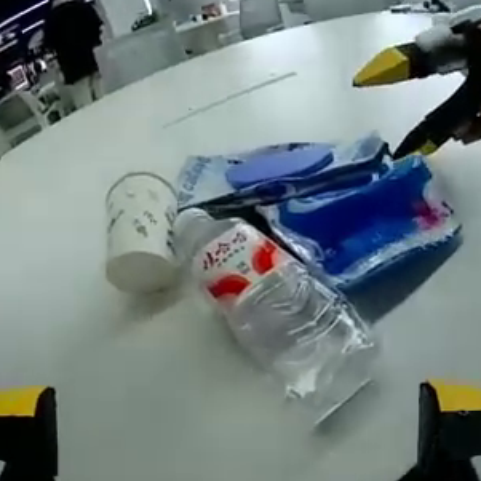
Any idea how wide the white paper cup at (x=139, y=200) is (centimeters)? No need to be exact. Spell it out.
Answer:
five centimetres
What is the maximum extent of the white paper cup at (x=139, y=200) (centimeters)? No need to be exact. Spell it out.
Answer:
ten centimetres
